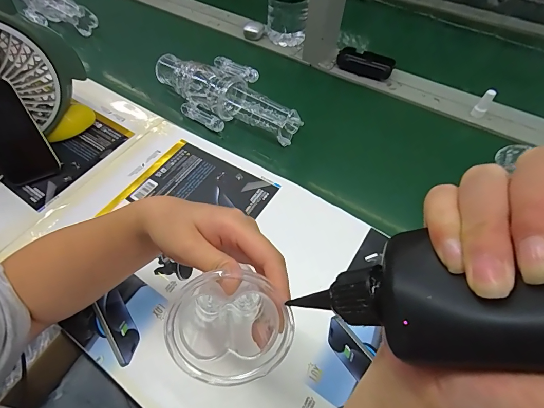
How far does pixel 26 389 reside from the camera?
45.2 cm

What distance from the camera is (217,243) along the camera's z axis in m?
0.228

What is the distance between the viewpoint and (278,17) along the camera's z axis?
703 mm

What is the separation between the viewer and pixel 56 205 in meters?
0.476

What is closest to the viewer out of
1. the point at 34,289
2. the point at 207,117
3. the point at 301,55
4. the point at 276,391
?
the point at 34,289

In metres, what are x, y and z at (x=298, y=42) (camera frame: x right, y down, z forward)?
(0.055, -0.354, 0.731)

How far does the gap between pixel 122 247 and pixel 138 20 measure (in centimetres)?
77.1

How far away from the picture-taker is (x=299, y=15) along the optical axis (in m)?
0.674

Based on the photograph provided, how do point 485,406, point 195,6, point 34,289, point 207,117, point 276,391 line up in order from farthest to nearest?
1. point 195,6
2. point 207,117
3. point 276,391
4. point 34,289
5. point 485,406

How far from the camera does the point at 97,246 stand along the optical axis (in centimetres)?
29.2

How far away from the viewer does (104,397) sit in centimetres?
45.6

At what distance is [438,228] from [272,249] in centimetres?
10.6

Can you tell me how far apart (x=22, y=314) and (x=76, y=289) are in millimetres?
58

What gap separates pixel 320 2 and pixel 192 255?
558mm

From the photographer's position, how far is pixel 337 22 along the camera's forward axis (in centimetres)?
64.7

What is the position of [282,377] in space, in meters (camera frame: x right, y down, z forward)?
(0.010, 0.189, 0.361)

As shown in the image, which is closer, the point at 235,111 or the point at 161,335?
the point at 161,335

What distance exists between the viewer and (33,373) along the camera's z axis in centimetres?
46.1

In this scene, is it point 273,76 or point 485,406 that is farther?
point 273,76

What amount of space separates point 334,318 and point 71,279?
0.287 meters

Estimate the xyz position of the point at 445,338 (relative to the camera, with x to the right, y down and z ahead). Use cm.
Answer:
(6.2, 4.8, 12.4)

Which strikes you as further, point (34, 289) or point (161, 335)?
point (161, 335)

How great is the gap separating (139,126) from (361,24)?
0.653m
